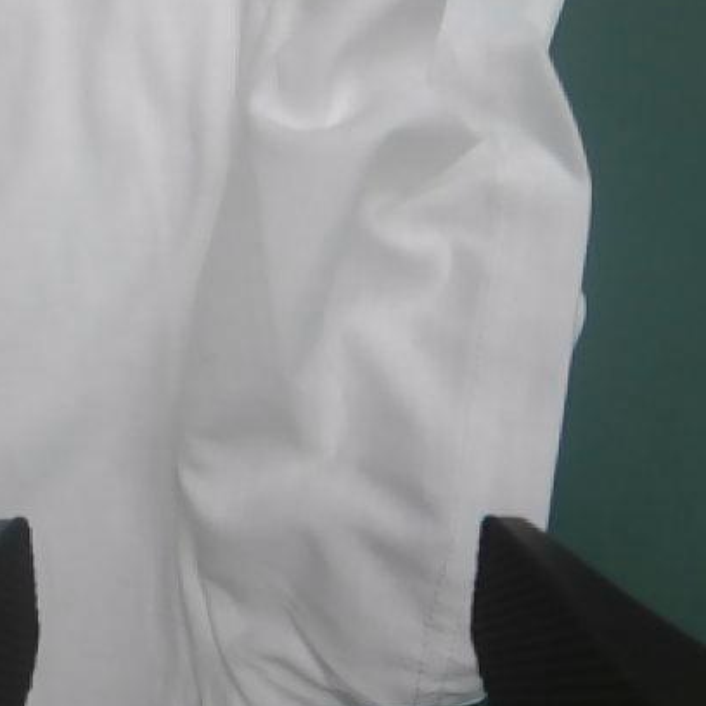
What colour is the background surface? dark green
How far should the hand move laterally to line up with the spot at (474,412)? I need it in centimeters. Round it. right by 6 cm
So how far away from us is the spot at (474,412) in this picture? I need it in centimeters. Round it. 23 cm
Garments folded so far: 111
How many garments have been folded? 111 garments have been folded so far.
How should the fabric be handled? Pinch it gently, without snagging or pulling hard
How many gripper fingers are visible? Two gripper fingers are visible.
